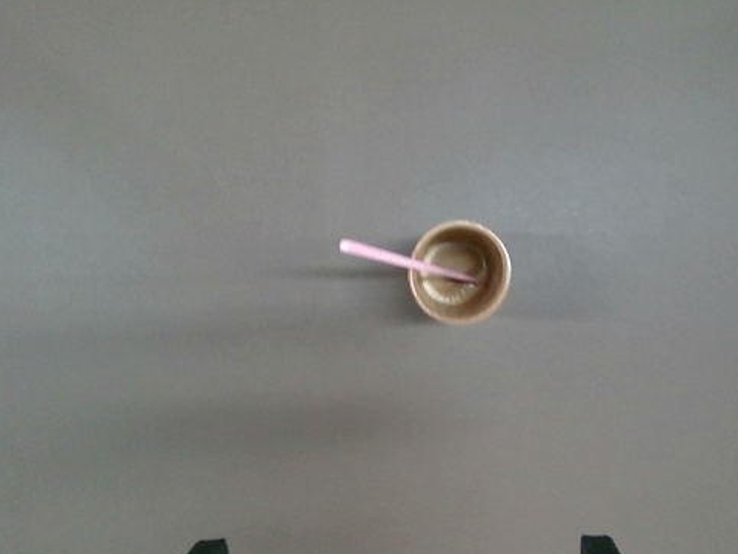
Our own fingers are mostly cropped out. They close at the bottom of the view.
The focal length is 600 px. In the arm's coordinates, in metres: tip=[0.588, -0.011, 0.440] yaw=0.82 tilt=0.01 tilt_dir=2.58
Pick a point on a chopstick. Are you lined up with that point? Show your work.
Chopstick: at (406, 260)
Where the gripper would land: (431, 344)
Error right in the image ≈ -0.016 m
Error up in the image ≈ 0.082 m
Image right, in the arm's axes = (cos(yaw), sin(yaw)) = (cos(0.82), sin(0.82)) = (0.682, 0.731)
Image up, in the arm's axes = (-sin(yaw), cos(yaw)) = (-0.731, 0.682)
Move = error right · image right + error up · image up = -0.016 · (0.682, 0.731) + 0.082 · (-0.731, 0.682) = (-0.071, 0.044) m
New position = tip + move = (0.588, -0.011) + (-0.071, 0.044) = (0.517, 0.033) m
Distance to move = √((-0.071)² + 0.044²) = 0.084 m
Lined up (within 0.02 m)? 0.084 ≥ 0.02, so no
